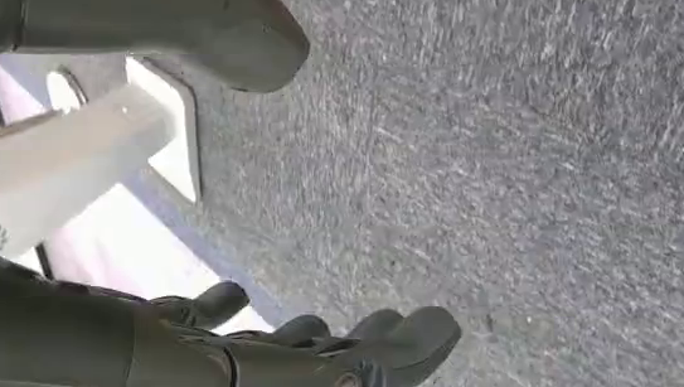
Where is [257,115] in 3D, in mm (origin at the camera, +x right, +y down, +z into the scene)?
(-143, -131, 904)

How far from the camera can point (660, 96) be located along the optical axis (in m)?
0.49

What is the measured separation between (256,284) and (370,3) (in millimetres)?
701

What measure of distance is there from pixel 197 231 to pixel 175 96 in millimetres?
353

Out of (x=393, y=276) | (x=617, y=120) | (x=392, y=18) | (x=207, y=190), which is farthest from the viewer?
(x=207, y=190)

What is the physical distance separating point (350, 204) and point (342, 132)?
0.12m

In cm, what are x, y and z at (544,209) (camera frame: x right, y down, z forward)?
(22.3, 1.8, 62.0)

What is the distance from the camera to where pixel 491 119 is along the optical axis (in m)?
0.61

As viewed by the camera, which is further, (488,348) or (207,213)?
(207,213)

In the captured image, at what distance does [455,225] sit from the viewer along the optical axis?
717 millimetres

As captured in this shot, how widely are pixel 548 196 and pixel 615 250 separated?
8.4 cm

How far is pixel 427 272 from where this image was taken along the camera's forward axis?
793 mm

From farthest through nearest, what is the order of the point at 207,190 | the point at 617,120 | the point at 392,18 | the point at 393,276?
the point at 207,190
the point at 393,276
the point at 392,18
the point at 617,120

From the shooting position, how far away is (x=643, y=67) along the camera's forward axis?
0.49m

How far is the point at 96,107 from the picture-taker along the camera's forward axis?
1045 mm

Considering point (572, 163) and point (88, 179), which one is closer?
point (572, 163)

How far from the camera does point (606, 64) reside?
1.676ft

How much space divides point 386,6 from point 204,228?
740mm

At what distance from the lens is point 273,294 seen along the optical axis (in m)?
1.13

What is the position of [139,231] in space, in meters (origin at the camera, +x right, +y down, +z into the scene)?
(-0.577, 0.107, 1.512)

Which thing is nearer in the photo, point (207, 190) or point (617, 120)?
point (617, 120)

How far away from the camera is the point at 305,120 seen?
826mm

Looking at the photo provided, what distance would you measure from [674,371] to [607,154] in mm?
249
